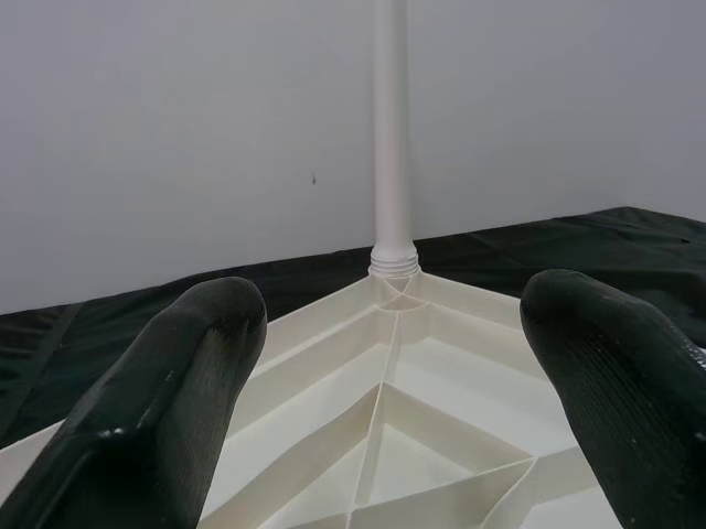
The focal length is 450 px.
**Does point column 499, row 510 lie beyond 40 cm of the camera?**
no

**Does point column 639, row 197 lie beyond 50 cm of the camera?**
yes

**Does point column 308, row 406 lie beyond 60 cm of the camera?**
no

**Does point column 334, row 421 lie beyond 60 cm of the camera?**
no

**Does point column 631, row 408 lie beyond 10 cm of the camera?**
no

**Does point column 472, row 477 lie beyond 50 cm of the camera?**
no

